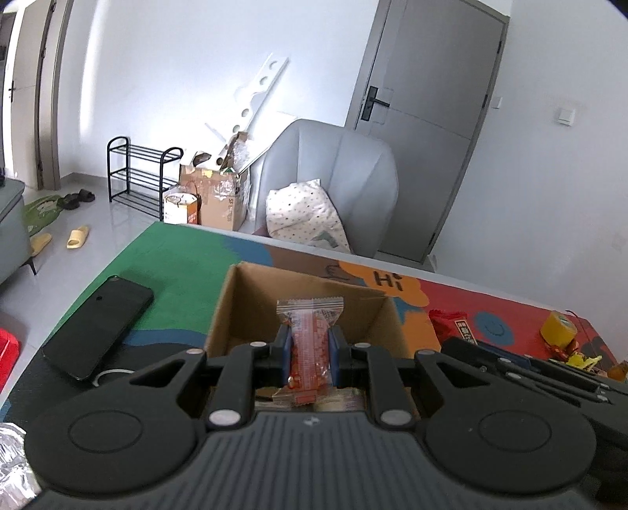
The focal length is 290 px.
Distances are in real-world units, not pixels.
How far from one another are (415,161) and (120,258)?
184.7 cm

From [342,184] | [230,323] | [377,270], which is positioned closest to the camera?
[230,323]

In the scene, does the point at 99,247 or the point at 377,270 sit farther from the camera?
the point at 99,247

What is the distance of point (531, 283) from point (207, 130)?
183.0 cm

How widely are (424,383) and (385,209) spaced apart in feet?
3.065

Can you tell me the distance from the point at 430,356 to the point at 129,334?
1.036 ft

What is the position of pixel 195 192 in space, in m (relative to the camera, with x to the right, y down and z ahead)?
(-0.712, -0.438, 1.673)

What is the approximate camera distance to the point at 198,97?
164.2 centimetres

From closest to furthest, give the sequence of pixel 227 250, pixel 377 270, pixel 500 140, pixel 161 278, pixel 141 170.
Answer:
pixel 161 278 < pixel 227 250 < pixel 377 270 < pixel 500 140 < pixel 141 170

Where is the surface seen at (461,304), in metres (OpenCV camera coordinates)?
(0.282, 0.076, 0.492)

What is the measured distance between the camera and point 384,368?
8.6 cm

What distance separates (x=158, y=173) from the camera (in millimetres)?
1916

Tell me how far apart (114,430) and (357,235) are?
3.324ft

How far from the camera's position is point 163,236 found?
17.95 inches

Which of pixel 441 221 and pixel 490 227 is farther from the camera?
pixel 441 221

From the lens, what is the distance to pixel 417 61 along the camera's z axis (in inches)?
56.26

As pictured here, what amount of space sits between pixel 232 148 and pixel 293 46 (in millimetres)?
775

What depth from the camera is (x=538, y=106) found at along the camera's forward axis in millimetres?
978

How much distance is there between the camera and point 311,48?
145.5 centimetres

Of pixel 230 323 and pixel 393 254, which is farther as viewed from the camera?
pixel 393 254

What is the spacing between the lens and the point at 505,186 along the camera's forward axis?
1.283 meters

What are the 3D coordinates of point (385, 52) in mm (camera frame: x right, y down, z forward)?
(461, -1305, 1425)

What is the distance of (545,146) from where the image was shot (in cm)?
94.9
